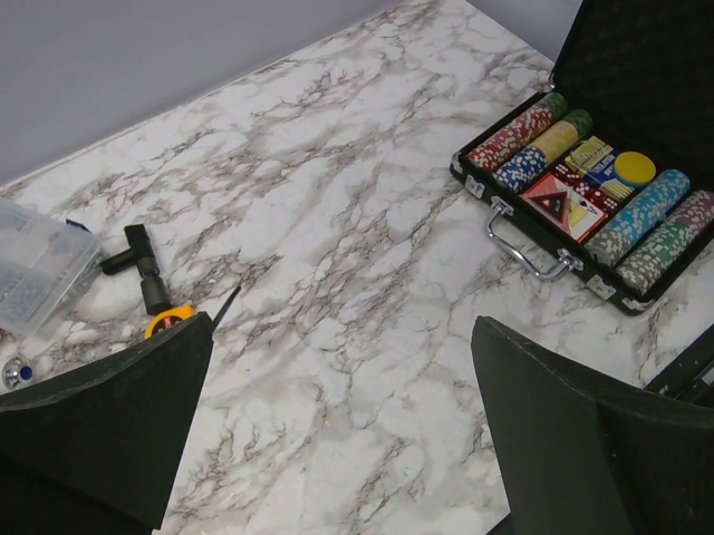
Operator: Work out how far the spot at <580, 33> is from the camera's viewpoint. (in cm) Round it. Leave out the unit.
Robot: 56
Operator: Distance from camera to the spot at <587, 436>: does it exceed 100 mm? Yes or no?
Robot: no
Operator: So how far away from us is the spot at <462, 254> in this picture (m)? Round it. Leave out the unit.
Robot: 0.55
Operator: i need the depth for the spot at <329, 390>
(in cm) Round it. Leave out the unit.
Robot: 48
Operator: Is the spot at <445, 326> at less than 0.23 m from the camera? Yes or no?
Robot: no
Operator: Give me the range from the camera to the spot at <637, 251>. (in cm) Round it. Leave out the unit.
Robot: 50
